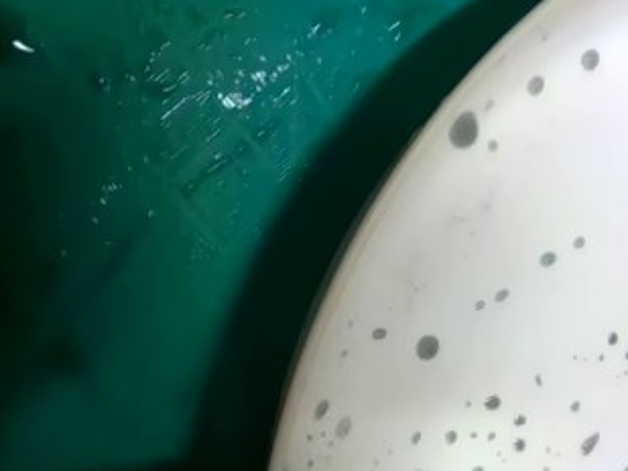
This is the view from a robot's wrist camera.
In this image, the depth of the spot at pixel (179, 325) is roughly 3.7 inches.
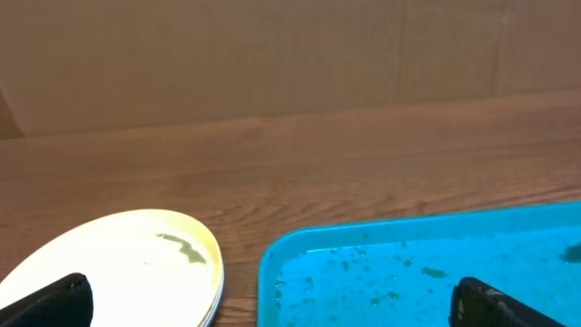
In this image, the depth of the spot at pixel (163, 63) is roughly 23.0 inches.
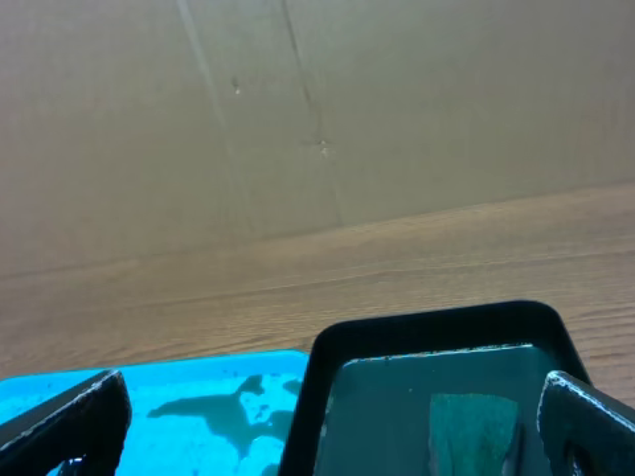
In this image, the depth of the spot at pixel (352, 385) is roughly 13.7 inches.
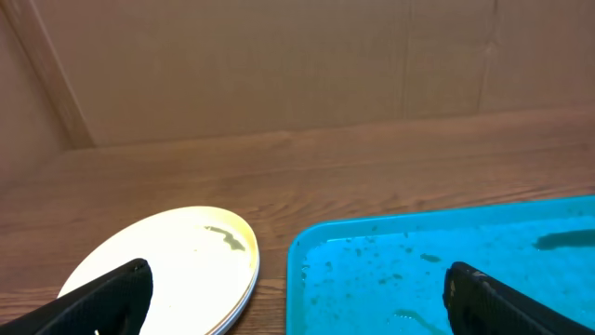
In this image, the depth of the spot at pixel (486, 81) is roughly 22.3 inches.
